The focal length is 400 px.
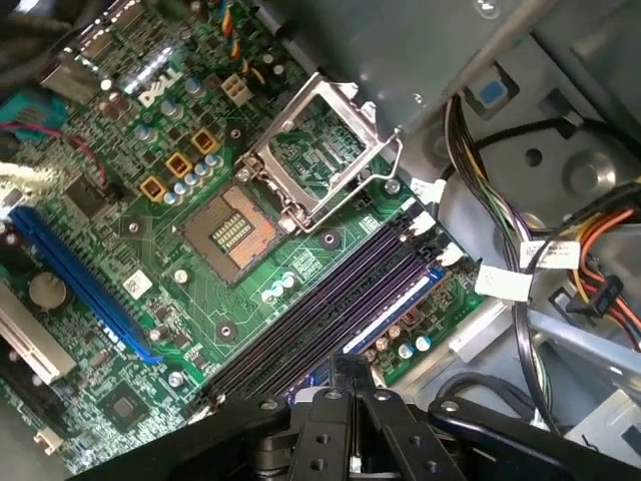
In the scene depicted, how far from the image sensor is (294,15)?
7.36 inches

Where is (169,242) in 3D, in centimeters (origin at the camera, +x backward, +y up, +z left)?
(-21.5, 0.1, 8.2)

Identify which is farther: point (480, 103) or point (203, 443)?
point (480, 103)

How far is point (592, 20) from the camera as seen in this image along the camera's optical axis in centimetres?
19.1

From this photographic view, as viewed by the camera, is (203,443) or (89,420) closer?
(203,443)

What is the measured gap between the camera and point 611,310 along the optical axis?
0.645 ft

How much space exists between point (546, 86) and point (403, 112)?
111 millimetres

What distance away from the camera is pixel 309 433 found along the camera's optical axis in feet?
0.301

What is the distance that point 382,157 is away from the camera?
0.211 meters

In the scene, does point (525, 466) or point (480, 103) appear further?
point (480, 103)

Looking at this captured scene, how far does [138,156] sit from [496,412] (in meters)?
0.204

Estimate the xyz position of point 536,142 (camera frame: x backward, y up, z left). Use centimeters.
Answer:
(-21.9, 5.7, -12.0)

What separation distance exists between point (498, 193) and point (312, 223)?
9.8cm

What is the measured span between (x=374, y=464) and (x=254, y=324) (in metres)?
0.125

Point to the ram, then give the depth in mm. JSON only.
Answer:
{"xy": [396, 306], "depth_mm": 188}

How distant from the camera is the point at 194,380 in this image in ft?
0.714

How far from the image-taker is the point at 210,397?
0.684ft

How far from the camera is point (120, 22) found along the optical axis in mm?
208
